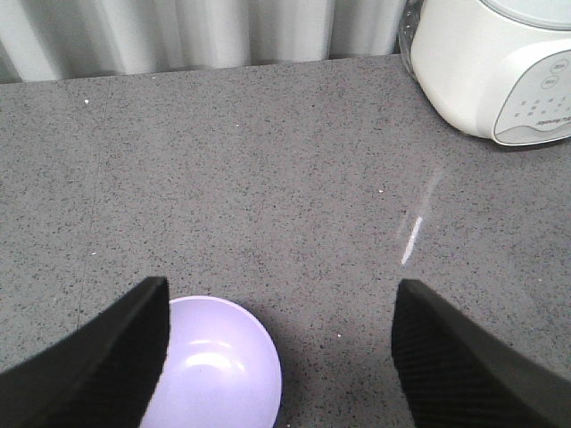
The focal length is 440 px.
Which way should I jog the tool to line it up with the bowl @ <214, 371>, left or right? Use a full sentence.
The side of the gripper that the bowl @ <214, 371> is on is the left.
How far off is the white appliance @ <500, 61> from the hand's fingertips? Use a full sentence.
The straight-line distance between the gripper tips and the white appliance @ <500, 61> is 42 cm.
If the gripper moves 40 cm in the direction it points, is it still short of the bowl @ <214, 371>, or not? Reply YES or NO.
NO
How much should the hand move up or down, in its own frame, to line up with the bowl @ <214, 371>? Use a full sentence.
In the gripper's frame, the bowl @ <214, 371>'s up/down displacement from the approach line is 20 cm down.
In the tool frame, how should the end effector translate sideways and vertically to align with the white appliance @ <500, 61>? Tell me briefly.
The gripper should go 22 cm right and 4 cm up.
